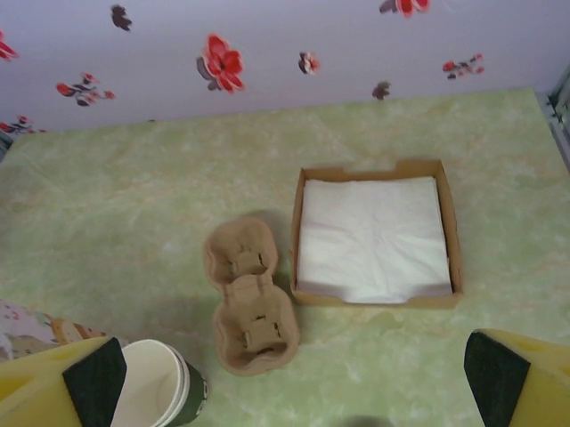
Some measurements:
Along the camera's axes (x right, y up, z backward), how many cm is the cardboard cup carrier from the gripper's fingertips in x, in y, and in z? Make each value positive if it lies on that axis's positive side of the fingertips.
Answer:
(-5.0, -7.3, -35.8)
What is the vector from the point where the gripper's fingertips close together to the lidless cup? Camera axes: x right, y up, z backward. Unit: cm.
Answer:
(-16.7, -18.7, -33.9)
